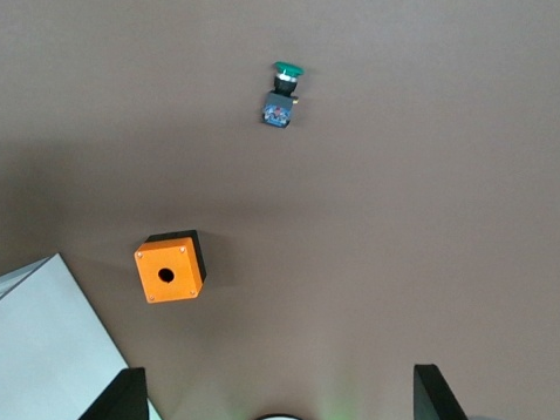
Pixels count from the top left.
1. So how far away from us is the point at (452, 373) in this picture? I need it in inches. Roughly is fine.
29in from the camera.
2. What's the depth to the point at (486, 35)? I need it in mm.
562mm from the camera.
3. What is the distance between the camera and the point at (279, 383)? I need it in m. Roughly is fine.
Its depth is about 0.76m.
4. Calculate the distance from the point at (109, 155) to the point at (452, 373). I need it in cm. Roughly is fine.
Somewhere around 63cm.
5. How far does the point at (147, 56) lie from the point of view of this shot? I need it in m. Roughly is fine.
Somewhere near 0.60m.
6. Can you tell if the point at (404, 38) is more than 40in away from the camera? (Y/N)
N.
